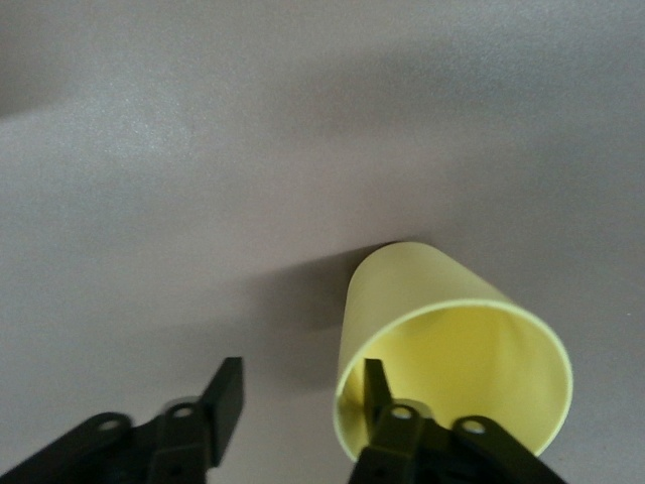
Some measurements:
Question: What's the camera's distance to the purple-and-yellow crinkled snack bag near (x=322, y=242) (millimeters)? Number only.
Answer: No purple-and-yellow crinkled snack bag visible

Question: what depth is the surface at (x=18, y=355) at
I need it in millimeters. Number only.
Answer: 204

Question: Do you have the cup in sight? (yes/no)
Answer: Yes

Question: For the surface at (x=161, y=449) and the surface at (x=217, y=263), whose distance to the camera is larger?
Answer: surface at (x=217, y=263)

